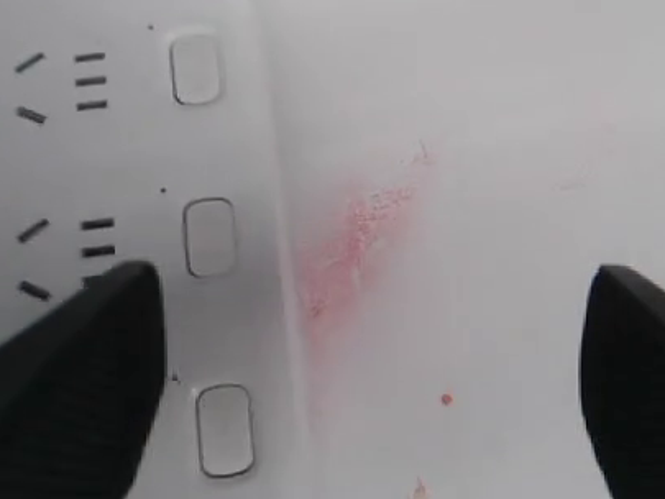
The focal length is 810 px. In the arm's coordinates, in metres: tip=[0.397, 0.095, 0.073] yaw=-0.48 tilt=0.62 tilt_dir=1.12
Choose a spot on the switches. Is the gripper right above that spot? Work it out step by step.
Switches: pixel (207, 237)
Spot straight below the gripper: (366, 359)
Offset right in the picture ≈ -0.038 m
Offset up in the picture ≈ 0.028 m
Picture right, in the arm's axes = (cos(yaw), sin(yaw)) = (cos(-0.48), sin(-0.48)) = (0.887, -0.462)
Picture up, in the arm's axes = (-sin(yaw), cos(yaw)) = (0.462, 0.887)
Move = offset right × picture right + offset up × picture up = -0.038 × (0.887, -0.462) + 0.028 × (0.462, 0.887) = (-0.021, 0.042) m
Goal = tip + move = (0.397, 0.095) + (-0.021, 0.042) = (0.376, 0.137) m
Distance to move = √((-0.021)² + 0.042²) = 0.047 m
Lined up (within 0.02 m)? 0.047 ≥ 0.02, so no
